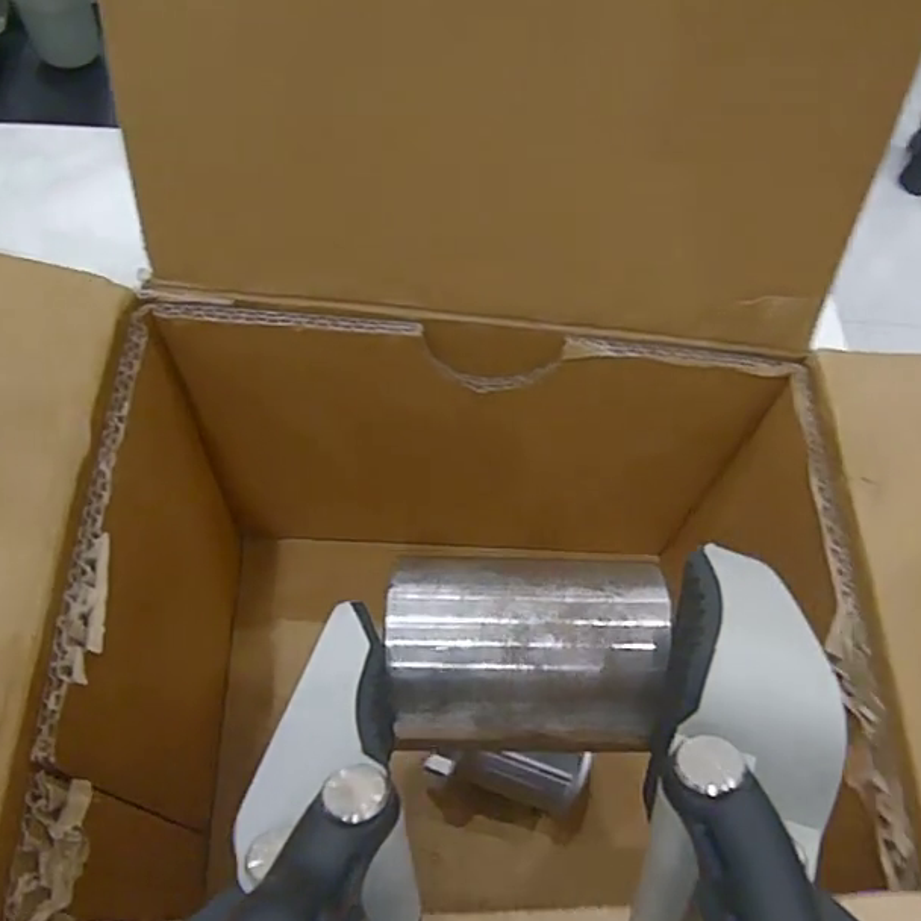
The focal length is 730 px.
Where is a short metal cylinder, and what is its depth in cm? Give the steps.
Position in the image: (518, 670)
Endpoints: (526, 751), (528, 556)
Size in pixels = sqrt((528 - 526)**2 + (751 - 556)**2) = 195 px
Actual size ~ 3.3 cm
Distance from the camera = focal length * actual size / size in pixels = 730 * 3.3 / 195 = 12.4 cm
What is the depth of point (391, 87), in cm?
18.8
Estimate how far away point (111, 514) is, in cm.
20.3
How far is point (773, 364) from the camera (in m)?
0.26
